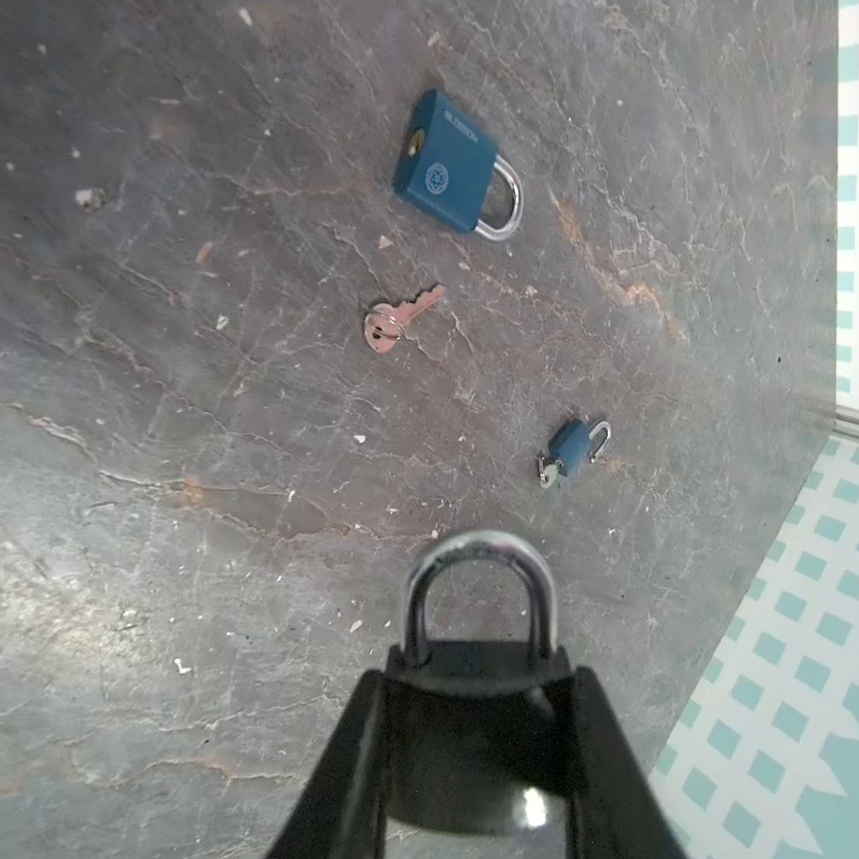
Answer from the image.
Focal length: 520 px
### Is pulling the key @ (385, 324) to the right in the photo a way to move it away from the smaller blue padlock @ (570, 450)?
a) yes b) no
b)

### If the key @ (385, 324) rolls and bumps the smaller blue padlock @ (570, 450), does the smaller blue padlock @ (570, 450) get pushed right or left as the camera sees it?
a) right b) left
a)

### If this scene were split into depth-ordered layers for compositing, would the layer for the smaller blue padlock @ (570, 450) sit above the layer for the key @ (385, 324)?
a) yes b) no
b)

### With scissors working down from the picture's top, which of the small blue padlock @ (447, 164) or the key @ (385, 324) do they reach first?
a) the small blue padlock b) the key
a)

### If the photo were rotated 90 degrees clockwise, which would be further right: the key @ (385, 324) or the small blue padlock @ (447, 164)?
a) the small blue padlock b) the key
a)

